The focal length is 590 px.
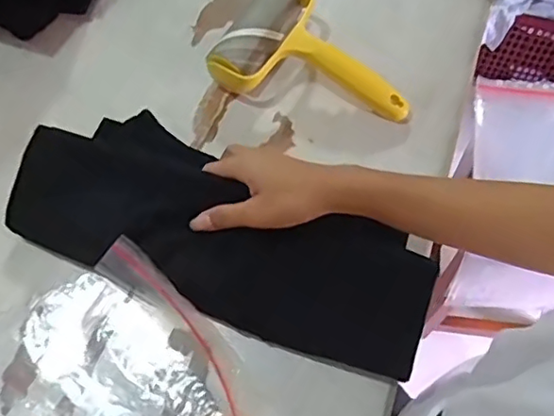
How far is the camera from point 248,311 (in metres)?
0.45

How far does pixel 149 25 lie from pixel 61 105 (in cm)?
12.1

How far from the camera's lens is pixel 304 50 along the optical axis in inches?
20.12

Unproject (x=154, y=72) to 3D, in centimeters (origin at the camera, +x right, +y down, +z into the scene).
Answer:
(-11.6, -13.0, 56.4)

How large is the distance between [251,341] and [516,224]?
0.690ft

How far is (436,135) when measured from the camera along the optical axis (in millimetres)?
529

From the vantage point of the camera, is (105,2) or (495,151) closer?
(105,2)

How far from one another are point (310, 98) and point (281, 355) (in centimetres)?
23.6

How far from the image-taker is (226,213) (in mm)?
444

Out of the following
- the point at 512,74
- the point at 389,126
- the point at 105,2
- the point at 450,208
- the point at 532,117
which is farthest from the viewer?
the point at 512,74

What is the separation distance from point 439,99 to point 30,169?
1.185 ft

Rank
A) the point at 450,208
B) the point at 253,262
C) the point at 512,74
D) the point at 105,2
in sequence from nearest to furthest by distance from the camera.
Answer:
the point at 450,208 < the point at 253,262 < the point at 105,2 < the point at 512,74

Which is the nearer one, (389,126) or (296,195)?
(296,195)

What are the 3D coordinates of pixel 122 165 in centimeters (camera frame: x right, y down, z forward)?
(-12.2, -3.4, 47.2)

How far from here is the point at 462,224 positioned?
0.39m

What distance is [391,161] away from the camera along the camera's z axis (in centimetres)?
52.6

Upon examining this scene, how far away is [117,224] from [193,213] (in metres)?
0.06

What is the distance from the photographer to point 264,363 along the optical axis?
1.459 ft

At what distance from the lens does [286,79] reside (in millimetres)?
553

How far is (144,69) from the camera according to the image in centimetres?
56.6

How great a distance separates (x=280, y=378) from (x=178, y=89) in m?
0.28

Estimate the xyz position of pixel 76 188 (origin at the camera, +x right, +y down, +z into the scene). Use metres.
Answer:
(-0.158, -0.016, 0.478)
